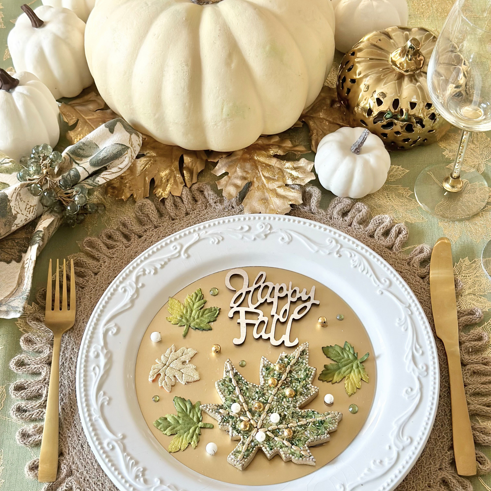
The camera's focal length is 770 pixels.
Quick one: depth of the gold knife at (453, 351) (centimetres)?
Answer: 69.9 cm.
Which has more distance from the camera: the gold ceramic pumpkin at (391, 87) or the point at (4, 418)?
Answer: The gold ceramic pumpkin at (391, 87).
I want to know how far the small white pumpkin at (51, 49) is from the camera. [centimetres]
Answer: 84.1 cm.
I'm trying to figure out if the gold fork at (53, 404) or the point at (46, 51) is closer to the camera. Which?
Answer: The gold fork at (53, 404).
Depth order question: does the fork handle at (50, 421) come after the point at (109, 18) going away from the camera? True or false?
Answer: False.
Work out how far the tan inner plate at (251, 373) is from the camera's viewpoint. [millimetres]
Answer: 705 mm.
